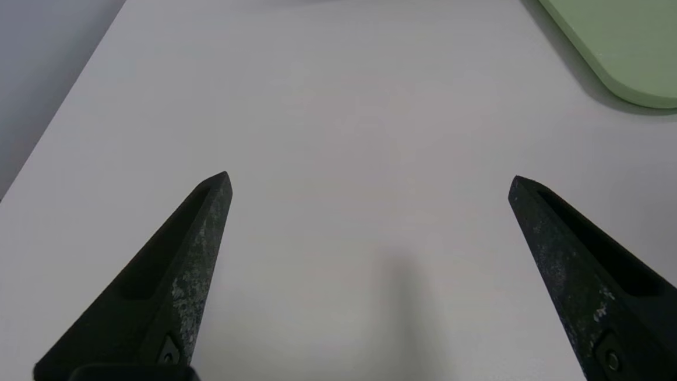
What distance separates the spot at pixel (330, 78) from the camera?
29.7 cm

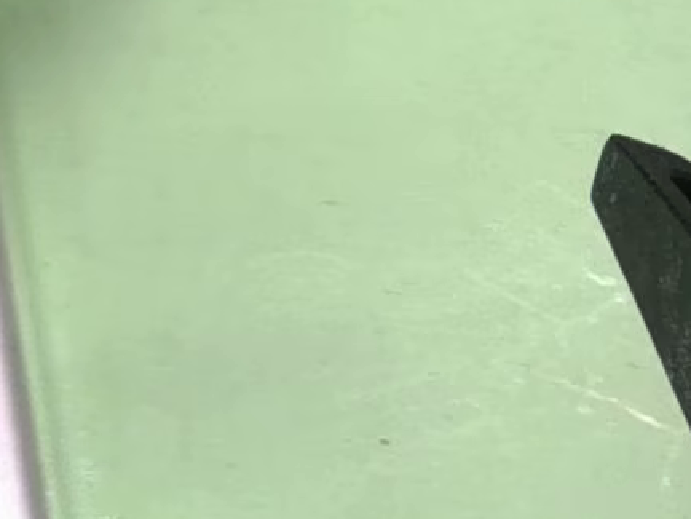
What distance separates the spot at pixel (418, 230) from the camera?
27.4 cm

